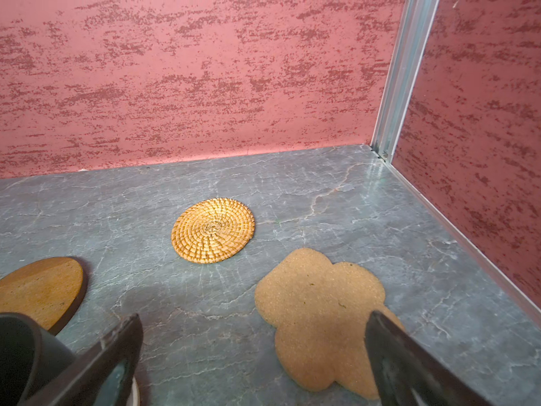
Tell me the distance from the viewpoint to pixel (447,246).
Roughly 0.268 m.
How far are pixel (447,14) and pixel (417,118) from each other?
Roughly 0.134 m.
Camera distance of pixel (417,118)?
Roughly 0.416 m.
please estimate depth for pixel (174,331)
Roughly 0.200 m.
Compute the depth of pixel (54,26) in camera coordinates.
Roughly 0.313 m.
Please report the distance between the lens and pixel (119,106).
Roughly 0.390 m.
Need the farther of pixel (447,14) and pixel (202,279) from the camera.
Pixel (447,14).
